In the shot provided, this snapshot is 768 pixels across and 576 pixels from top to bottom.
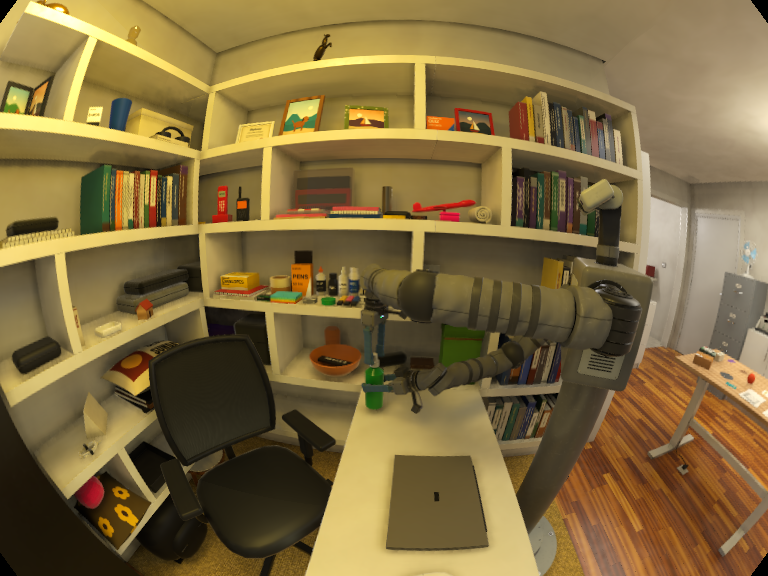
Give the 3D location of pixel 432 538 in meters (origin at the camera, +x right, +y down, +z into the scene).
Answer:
(0.103, 0.531, 0.422)

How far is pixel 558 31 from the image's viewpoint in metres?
0.800

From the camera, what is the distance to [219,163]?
3.489ft

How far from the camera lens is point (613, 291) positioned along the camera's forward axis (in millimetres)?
388

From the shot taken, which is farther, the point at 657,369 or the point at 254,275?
the point at 657,369

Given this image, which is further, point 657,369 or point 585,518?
point 657,369

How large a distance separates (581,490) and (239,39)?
324.6 cm

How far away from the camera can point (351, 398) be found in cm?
145.2

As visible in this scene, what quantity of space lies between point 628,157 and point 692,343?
3788 millimetres

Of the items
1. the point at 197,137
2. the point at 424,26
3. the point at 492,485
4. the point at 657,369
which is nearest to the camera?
the point at 492,485

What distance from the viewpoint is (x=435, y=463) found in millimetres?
656

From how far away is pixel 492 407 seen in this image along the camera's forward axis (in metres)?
1.096

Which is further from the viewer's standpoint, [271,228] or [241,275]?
[241,275]

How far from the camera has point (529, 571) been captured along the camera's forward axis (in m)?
0.304

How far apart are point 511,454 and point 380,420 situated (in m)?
1.183

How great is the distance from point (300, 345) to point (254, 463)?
0.644 m

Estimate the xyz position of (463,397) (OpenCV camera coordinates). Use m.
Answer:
(0.307, 0.423, 0.999)

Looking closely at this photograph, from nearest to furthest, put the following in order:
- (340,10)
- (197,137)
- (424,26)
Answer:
(340,10)
(424,26)
(197,137)

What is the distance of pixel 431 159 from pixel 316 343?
1.052 meters

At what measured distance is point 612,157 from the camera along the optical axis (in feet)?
2.683

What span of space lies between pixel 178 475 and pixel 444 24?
2182mm

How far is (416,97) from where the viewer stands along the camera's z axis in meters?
0.835

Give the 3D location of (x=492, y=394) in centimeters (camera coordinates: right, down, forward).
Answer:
(45.2, 44.3, 105.4)
